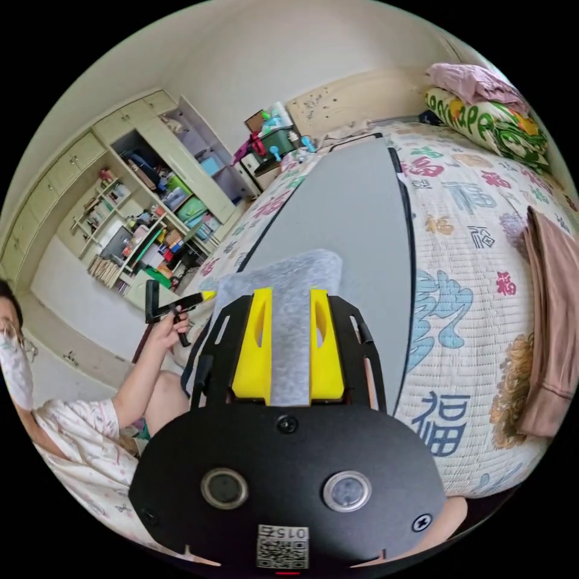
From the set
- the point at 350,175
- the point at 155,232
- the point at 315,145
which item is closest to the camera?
the point at 350,175

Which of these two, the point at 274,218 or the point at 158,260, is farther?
the point at 158,260

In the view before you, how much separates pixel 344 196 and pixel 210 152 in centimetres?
377.0

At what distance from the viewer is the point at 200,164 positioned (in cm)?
258.1

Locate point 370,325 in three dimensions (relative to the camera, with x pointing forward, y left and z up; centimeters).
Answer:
(29.5, -15.9, -5.7)

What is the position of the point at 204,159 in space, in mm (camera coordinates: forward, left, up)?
(2669, 1708, 2837)

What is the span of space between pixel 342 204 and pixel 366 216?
0.15 metres

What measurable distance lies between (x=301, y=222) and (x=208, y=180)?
3.23m

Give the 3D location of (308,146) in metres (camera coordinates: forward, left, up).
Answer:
(1.644, -0.281, 1.850)

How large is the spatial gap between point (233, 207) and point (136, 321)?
3.20 meters

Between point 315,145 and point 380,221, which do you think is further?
point 315,145

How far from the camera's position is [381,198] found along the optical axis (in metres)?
0.49

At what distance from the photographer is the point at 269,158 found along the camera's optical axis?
2185mm

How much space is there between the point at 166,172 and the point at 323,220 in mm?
3481

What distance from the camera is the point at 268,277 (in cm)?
48.5

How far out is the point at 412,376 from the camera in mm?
216

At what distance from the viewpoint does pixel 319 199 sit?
71.5cm

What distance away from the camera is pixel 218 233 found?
10.279 feet

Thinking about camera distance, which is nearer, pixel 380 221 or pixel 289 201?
pixel 380 221

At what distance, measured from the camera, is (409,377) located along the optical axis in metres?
0.22

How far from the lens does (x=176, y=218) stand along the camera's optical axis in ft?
8.07

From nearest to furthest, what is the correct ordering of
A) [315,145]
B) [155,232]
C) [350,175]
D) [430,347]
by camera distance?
[430,347] → [350,175] → [315,145] → [155,232]

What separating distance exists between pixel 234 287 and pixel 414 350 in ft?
1.73
